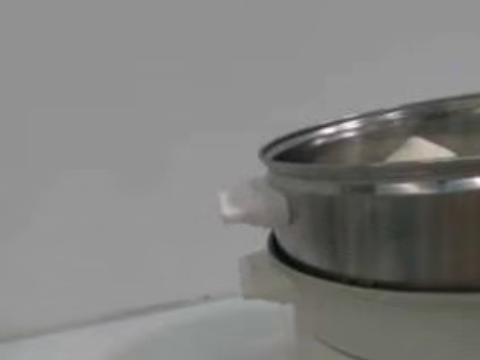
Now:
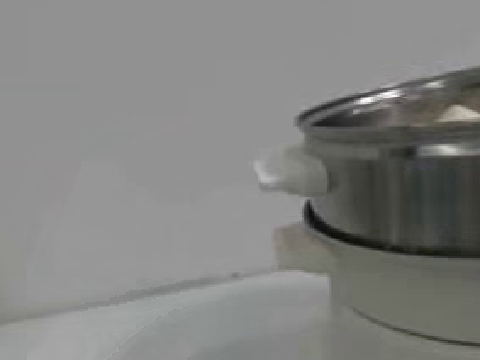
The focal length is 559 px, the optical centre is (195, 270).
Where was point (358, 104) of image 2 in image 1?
[321, 134]
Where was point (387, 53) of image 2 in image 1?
[352, 82]
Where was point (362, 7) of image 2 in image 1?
[327, 38]
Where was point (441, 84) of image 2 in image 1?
[400, 114]
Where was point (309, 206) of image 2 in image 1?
[273, 236]
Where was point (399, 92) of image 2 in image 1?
[359, 122]
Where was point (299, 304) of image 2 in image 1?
[268, 327]
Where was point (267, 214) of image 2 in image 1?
[237, 238]
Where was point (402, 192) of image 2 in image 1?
[360, 227]
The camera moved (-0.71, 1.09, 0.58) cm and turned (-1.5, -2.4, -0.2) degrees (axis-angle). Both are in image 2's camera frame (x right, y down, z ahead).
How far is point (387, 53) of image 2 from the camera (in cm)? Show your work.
Match in image 1: (352, 82)
Lens distortion: small
Without the rotation = (352, 82) rotated by (1.5, 2.4, 0.2) degrees = (380, 64)
Parallax in y = 64 - 53 = 11 px
Pixels from centre = 64 - 270 = -206 px
Depth = (focal length * move down - pixels from centre * move ahead) / parallax = (559 * 1.09 - (-206) * 0.58) / 11 = (609.31 - (-119.48)) / 11 = 728.79 / 11 = 66.3 cm
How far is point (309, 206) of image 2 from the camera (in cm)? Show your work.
Match in image 1: (273, 236)
Lens distortion: small
Without the rotation = (273, 236) rotated by (1.5, 2.4, 0.2) degrees = (297, 221)
Parallax in y = 221 - 206 = 15 px
Pixels from centre = 221 - 270 = -49 px
Depth = (focal length * move down - pixels from centre * move ahead) / parallax = (559 * 1.09 - (-49) * 0.58) / 15 = (609.31 - (-28.42)) / 15 = 637.73 / 15 = 42.5 cm
